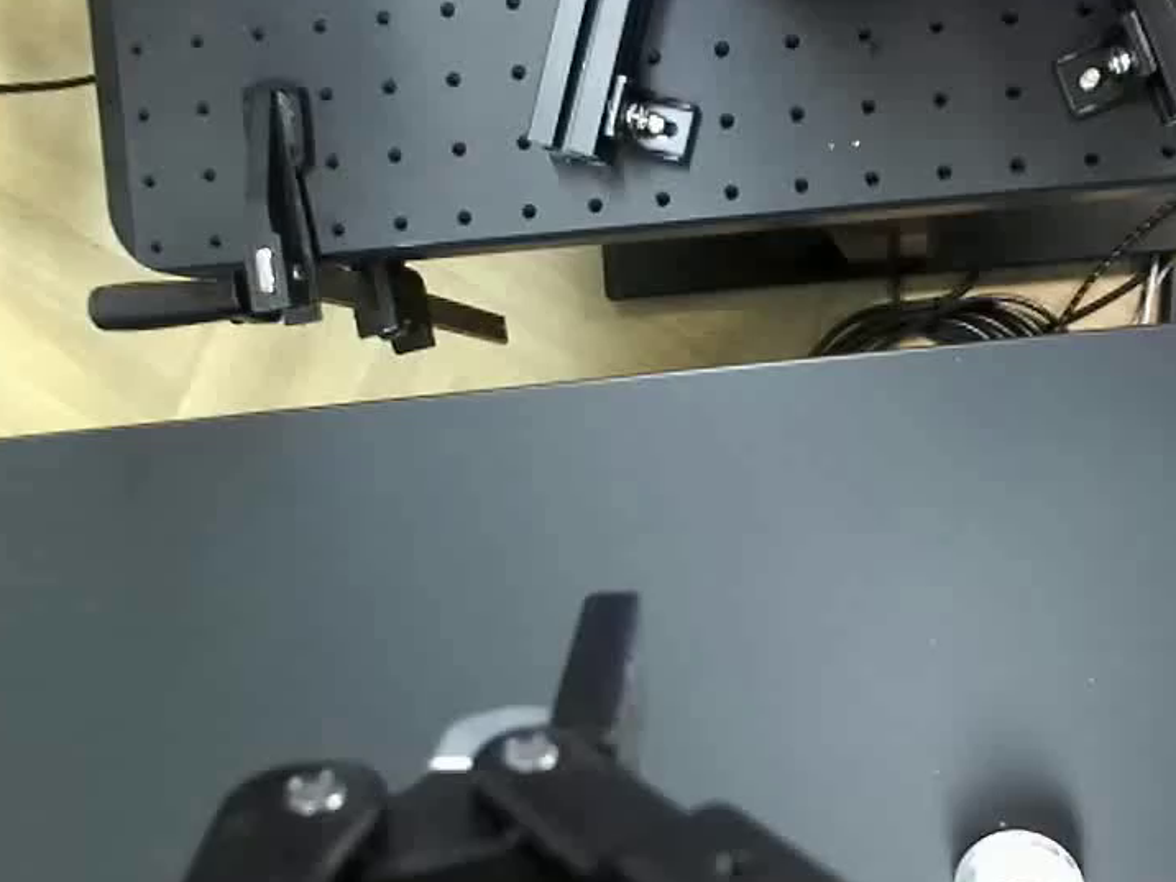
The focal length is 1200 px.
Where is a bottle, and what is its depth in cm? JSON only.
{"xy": [1020, 861], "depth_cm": 49.1}
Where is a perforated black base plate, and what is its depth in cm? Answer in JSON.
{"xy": [810, 117], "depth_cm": 50.8}
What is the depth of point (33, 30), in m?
1.320
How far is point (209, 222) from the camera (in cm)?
55.2
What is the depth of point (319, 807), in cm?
10.3
